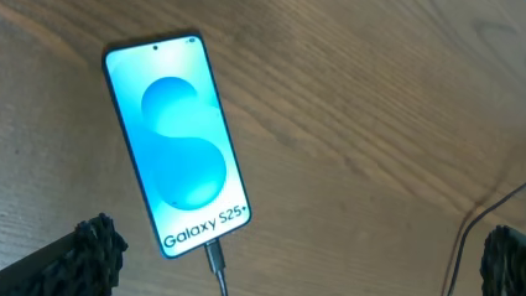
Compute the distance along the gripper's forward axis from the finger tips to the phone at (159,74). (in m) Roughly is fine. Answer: 0.20
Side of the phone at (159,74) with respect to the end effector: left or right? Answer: left
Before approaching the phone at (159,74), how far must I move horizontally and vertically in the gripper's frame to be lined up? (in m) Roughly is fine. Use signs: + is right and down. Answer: (-0.10, 0.04)
